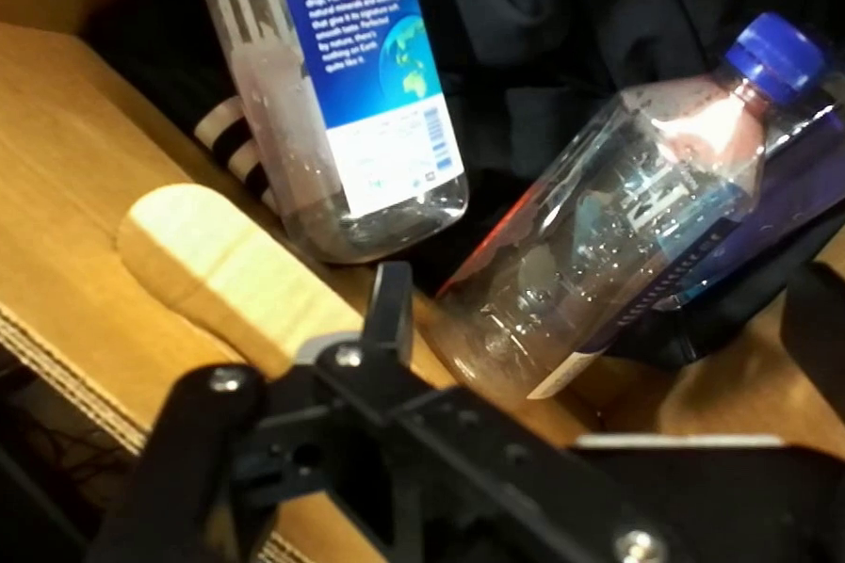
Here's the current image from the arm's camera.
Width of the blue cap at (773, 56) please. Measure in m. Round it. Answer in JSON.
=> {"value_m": 0.03}
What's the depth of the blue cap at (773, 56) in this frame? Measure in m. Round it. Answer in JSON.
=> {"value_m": 0.25}
